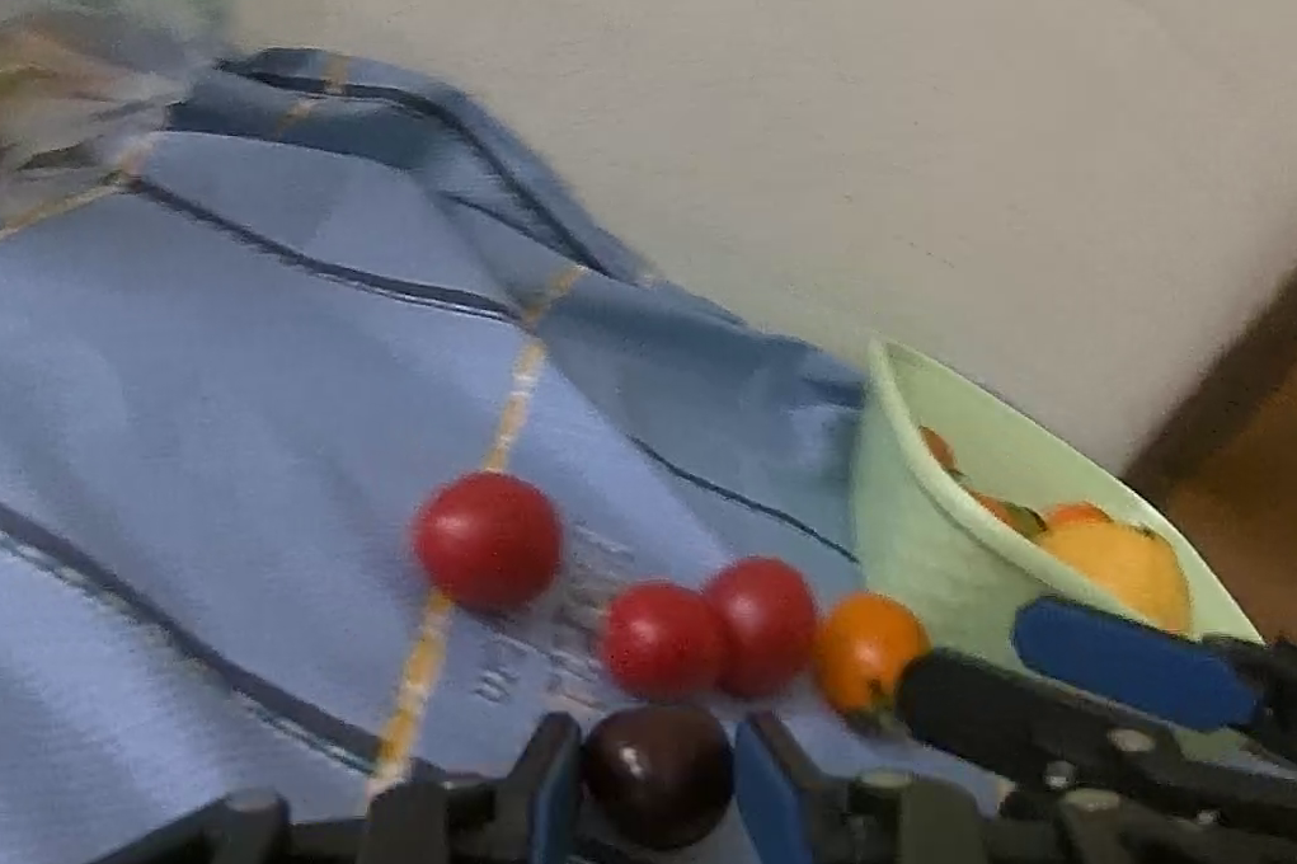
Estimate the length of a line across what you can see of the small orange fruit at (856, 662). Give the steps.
True size ≈ 3.0 cm
Opposite edges: (828, 703), (897, 603)
Size in the image = √((897 − 828)² + (703 − 603)²) = 121 px
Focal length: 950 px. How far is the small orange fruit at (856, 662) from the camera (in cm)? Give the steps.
Depth = focal length × true size / size in the image = 950 × 3.0 / 121 = 23.6 cm
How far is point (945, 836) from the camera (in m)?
0.088
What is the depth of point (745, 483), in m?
0.313
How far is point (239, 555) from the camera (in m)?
0.170
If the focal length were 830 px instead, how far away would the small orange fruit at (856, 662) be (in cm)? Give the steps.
Depth = focal length × true size / size in the image = 830 × 3.0 / 121 = 20.6 cm
